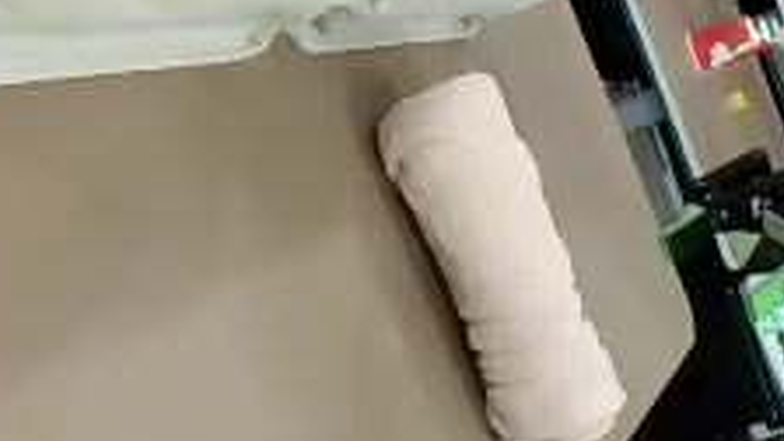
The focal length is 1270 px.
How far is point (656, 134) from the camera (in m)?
2.14
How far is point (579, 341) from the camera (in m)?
0.69
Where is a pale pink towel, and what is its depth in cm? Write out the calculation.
Position in the image: (453, 155)
Endpoints: (451, 290), (561, 245)
Size in pixels = √((561 − 451)² + (290 − 245)²) = 119 px
Actual size ≈ 6.5 cm
Depth = focal length × actual size ÷ size in pixels = 1270 × 6.5 ÷ 119 = 69.4 cm
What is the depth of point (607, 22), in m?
2.14
